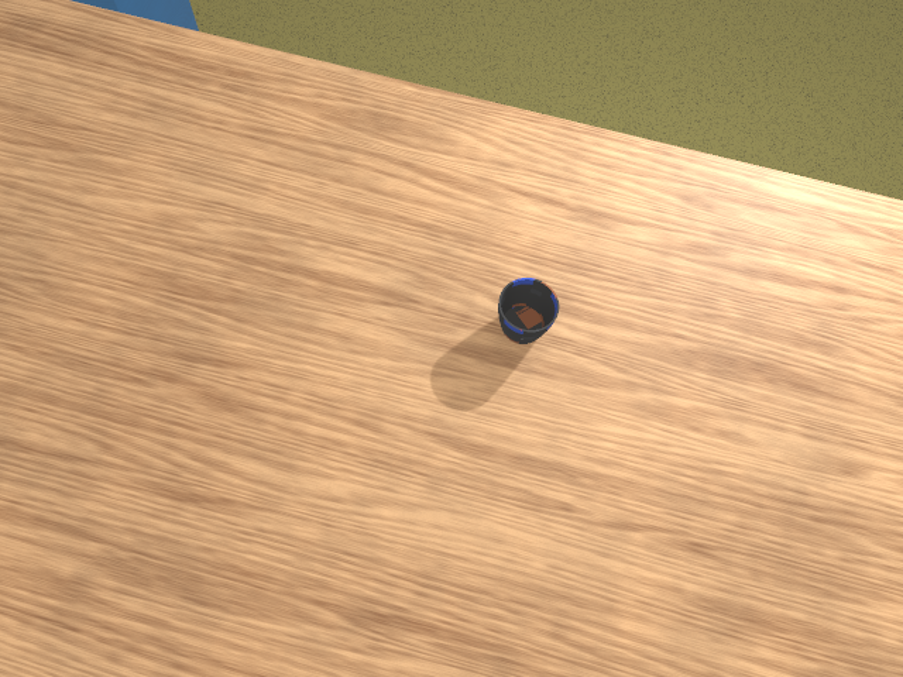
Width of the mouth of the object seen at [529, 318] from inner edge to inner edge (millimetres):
42
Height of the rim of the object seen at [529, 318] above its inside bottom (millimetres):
33
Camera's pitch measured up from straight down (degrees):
25
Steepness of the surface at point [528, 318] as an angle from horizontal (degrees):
1
